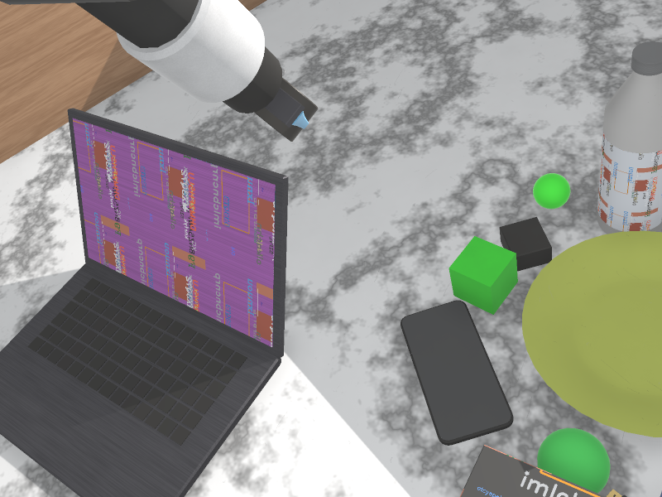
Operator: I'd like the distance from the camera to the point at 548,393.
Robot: Around 0.639 m
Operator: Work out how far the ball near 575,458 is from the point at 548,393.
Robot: Around 0.104 m
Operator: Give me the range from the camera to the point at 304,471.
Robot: Around 0.648 m
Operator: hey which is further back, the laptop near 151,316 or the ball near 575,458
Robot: The laptop
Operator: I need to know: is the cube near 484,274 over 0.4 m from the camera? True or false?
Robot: True
